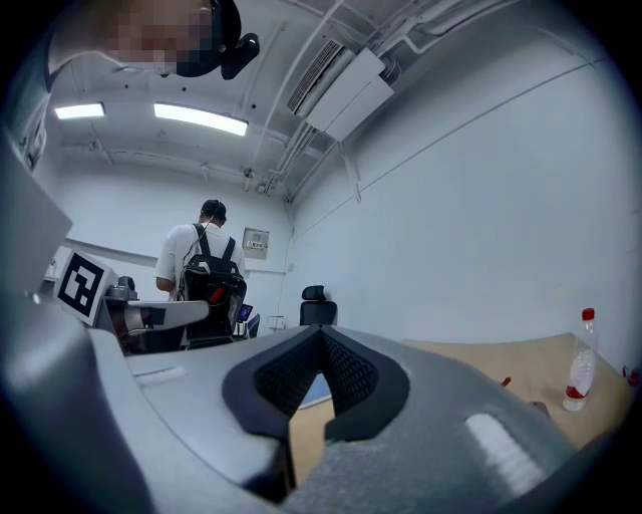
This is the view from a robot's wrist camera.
[request] Find out if the point at column 447, row 242 is farther than 0.5 m from the camera
Return JSON.
[reply] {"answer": true}
[request] closest to cam between the point at column 358, row 204 and the point at column 324, row 281? Return JSON.
[reply] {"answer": "point at column 358, row 204"}
[request] How far is the point at column 186, row 185 from where the picture was taken (metres)? Return JSON.
[reply] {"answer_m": 1.92}
